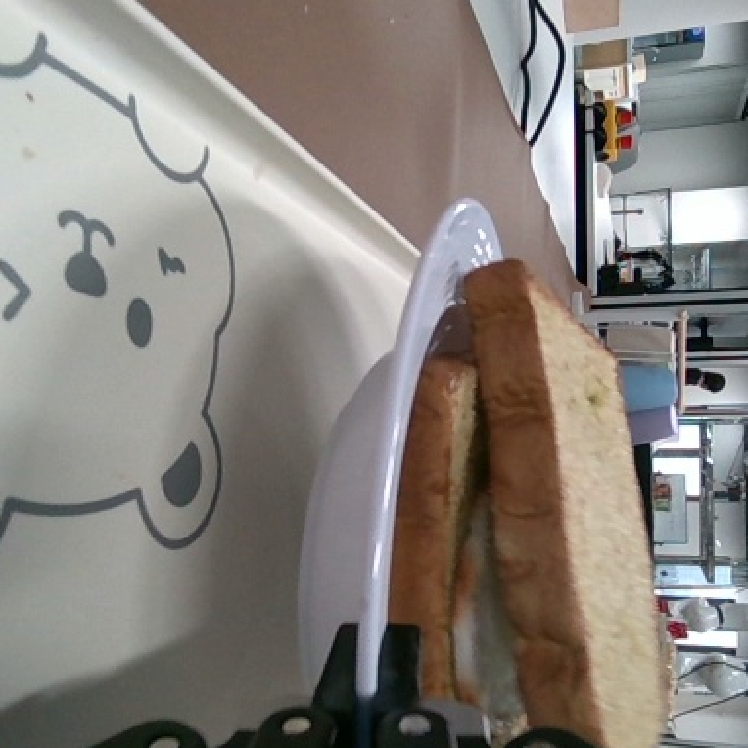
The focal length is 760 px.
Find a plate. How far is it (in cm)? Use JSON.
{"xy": [349, 525], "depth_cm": 17.0}
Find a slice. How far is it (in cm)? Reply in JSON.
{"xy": [566, 512], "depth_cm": 20.0}
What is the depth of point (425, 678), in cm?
19.1
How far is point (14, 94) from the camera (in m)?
0.137
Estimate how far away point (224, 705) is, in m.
0.200
